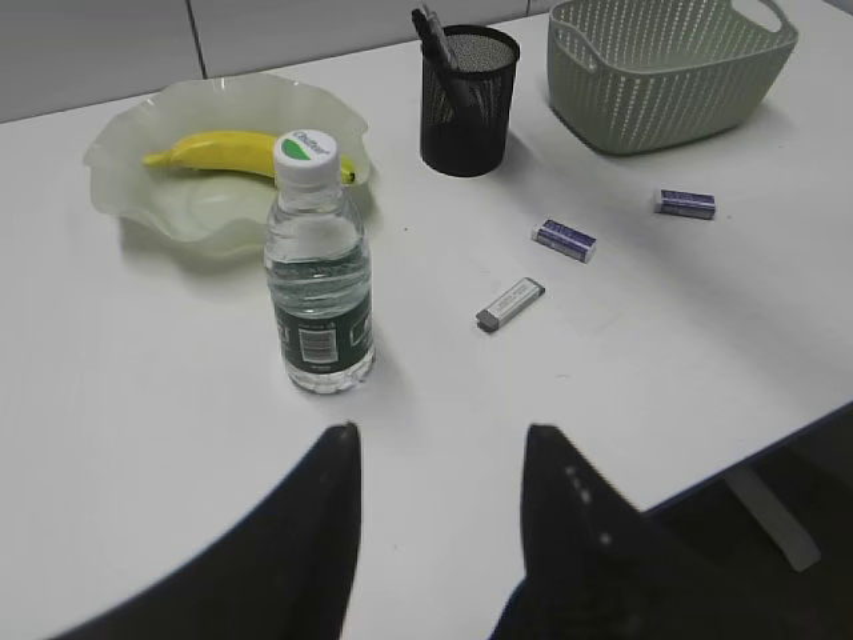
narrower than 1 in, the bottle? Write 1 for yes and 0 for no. 0
